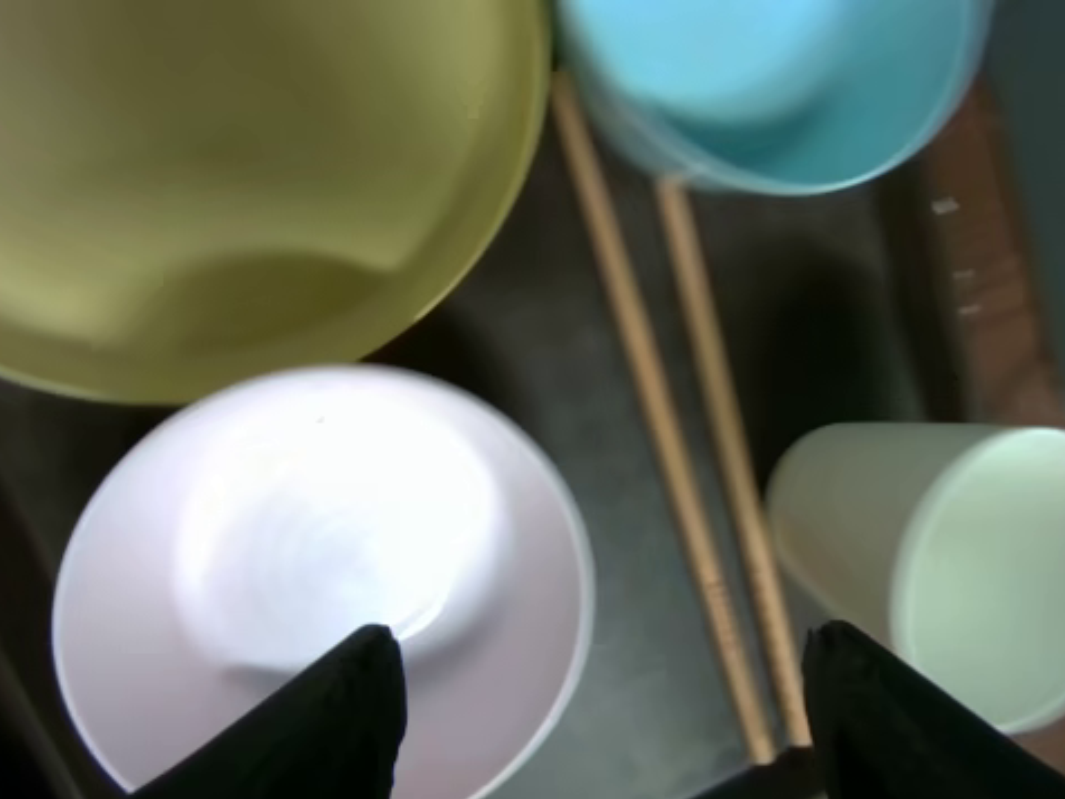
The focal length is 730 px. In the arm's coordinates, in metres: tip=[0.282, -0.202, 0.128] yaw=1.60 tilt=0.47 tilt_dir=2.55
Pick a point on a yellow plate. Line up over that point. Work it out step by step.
Yellow plate: pixel (198, 180)
Going straight down, the gripper lands at: (471, 480)
Gap right in the picture ~ -0.074 m
Gap up in the picture ~ 0.084 m
Picture right, in the arm's axes = (cos(yaw), sin(yaw)) = (cos(1.60), sin(1.60)) = (-0.029, 1.000)
Picture up, in the arm's axes = (-sin(yaw), cos(yaw)) = (-1.000, -0.029)
Move = gap right * picture right + gap up * picture up = -0.074 * (-0.029, 1.000) + 0.084 * (-1.000, -0.029) = (-0.082, -0.076) m
New position = tip + move = (0.282, -0.202) + (-0.082, -0.076) = (0.200, -0.278) m
Distance to move = sqrt((-0.082)**2 + (-0.076)**2) = 0.112 m
Lined up before moving (within 0.02 m)? 0.112 >= 0.02, so no
